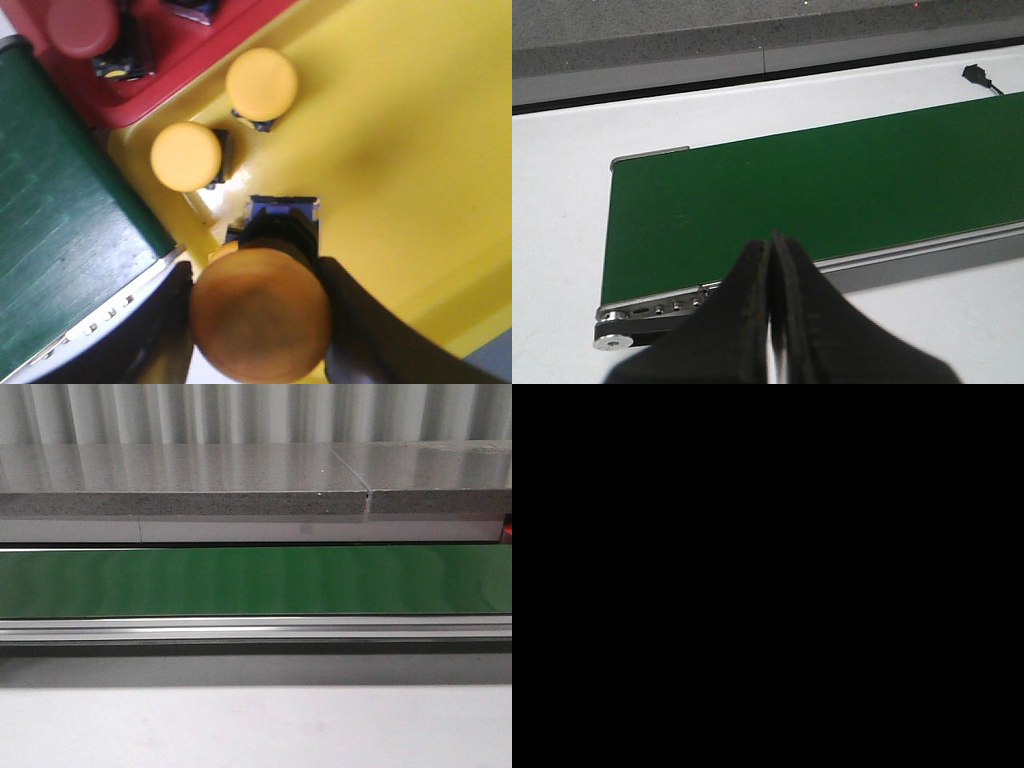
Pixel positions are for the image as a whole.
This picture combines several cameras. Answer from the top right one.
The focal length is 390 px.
Can you tell how far the spot at (610, 299) is from the camera (cm)? Answer: 29.9
How much is the distance from the black plug at (977, 74) to the green belt at (833, 184) (cm)? Answer: 32.6
Which is farther from the spot the photo was taken from, the green belt at (833, 184) or the black plug at (977, 74)? Answer: black plug
What's the distance between the spot at (840, 353) and the spot at (614, 354) (cm)? Answer: 33.9
